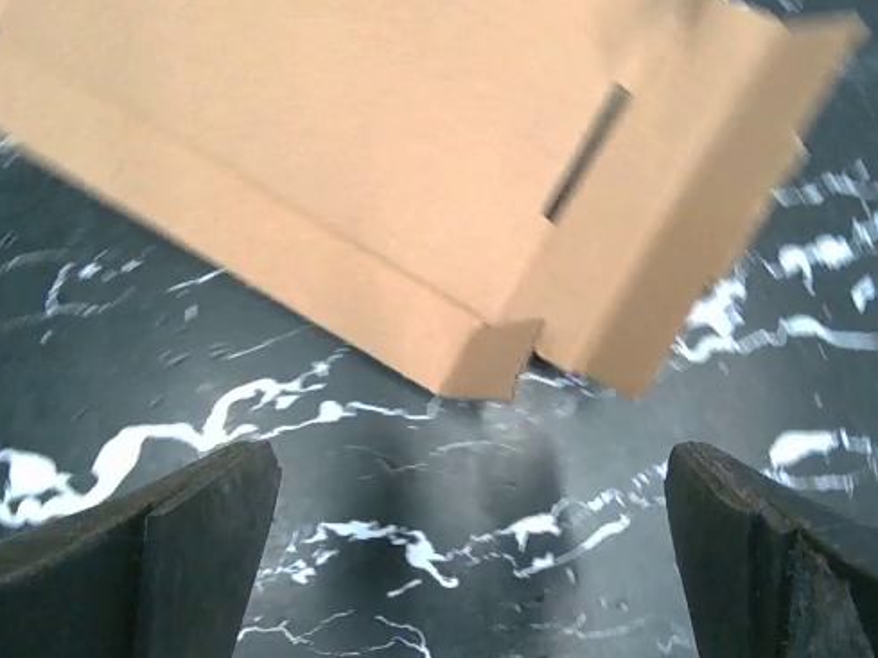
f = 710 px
Operator: If we only count the gripper's forward direction, how far is the sheet at pixel column 467, row 157 from the fingertips in cm?
Robot: 12.7
